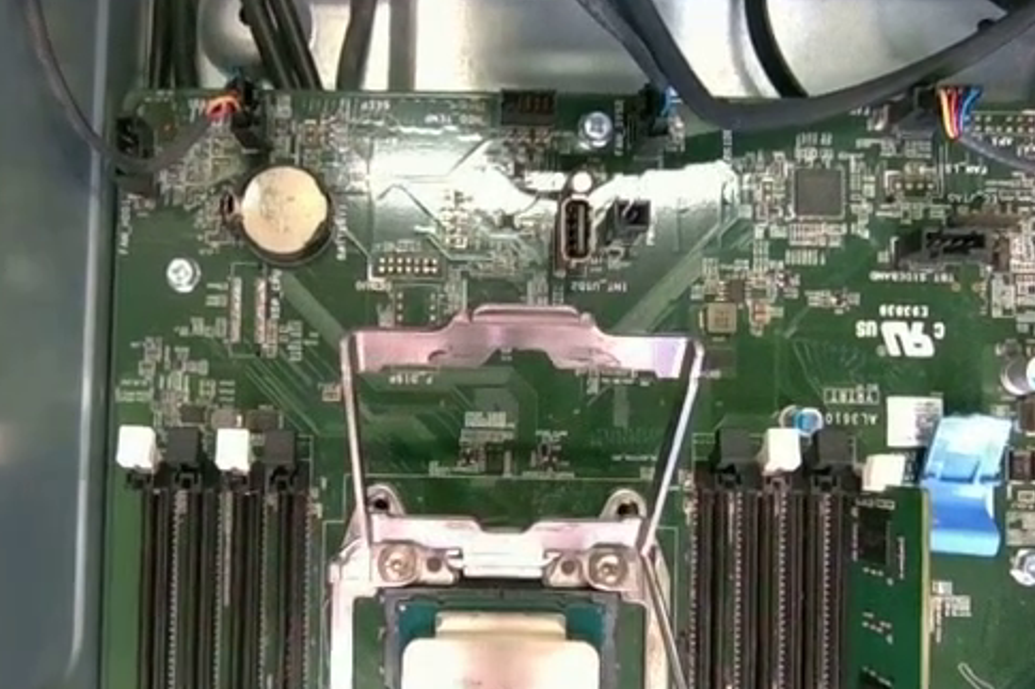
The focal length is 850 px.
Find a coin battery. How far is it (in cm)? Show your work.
Position in the image: (284, 212)
Edges: (252, 244), (317, 179)
Span in the image = √((317 − 252)² + (244 − 179)²) = 92 px
Real span ≈ 2.1 cm
Depth = focal length × real span ÷ span in the image = 850 × 2.1 ÷ 92 = 19.4 cm
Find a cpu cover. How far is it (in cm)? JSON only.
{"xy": [526, 342], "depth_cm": 14.1}
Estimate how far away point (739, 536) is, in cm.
18.8
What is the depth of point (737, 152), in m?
0.196
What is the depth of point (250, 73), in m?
0.212
